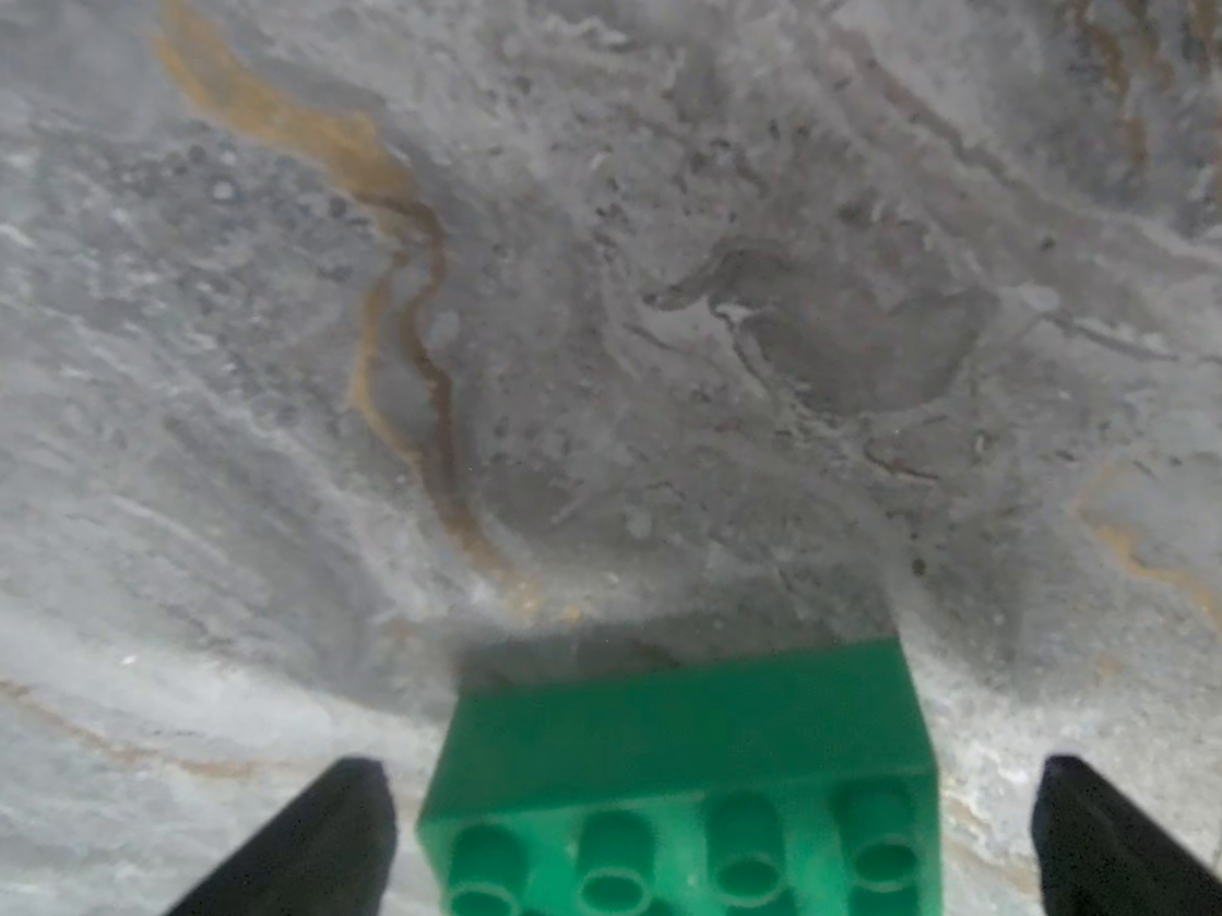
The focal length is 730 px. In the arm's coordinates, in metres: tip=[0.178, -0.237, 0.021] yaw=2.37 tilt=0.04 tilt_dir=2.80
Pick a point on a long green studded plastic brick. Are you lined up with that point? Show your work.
Long green studded plastic brick: at (679, 722)
Spot straight below the gripper: (713, 804)
Offset right in the image ≈ -0.004 m
Offset up in the image ≈ 0.007 m
Image right, in the arm's axes = (cos(yaw), sin(yaw)) = (cos(2.37), sin(2.37)) = (-0.717, 0.697)
Image up, in the arm's axes = (-sin(yaw), cos(yaw)) = (-0.697, -0.717)
Move = offset right × image right + offset up × image up = -0.004 × (-0.717, 0.697) + 0.007 × (-0.697, -0.717) = (-0.002, -0.008) m
New position = tip + move = (0.178, -0.237) + (-0.002, -0.008) = (0.176, -0.245) m
Distance to move = √((-0.002)² + (-0.008)²) = 0.008 m
Lined up (within 0.02 m)? 0.008 < 0.02, so yes
